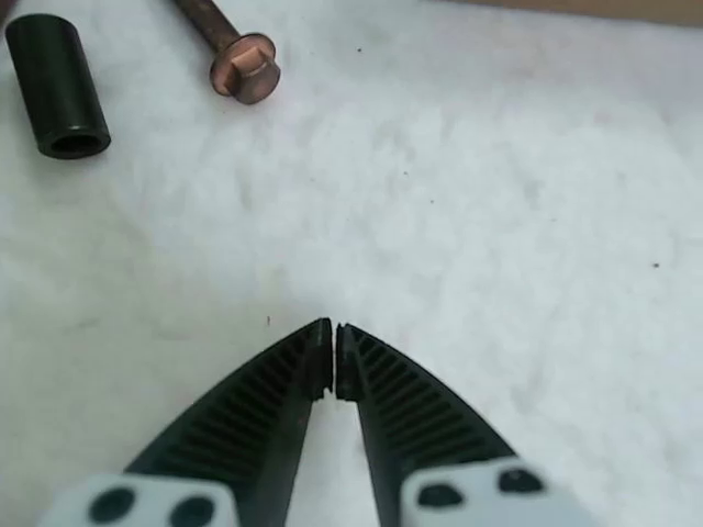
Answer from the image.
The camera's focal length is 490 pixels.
Query: Range to point column 576, row 26? Give it in cm. Answer in a sentence.
Result: It's roughly 19.3 cm from the lens.
Query: Tell me the distance from the viewpoint to point column 589, row 339. Give it in cm. Answer in a sentence.
Result: Point column 589, row 339 sits about 17.6 cm away.
Query: How far does point column 461, row 311 lie from the point of view of this shot? Give it in cm. Answer in a sentence.
Result: The depth is 17.2 cm.
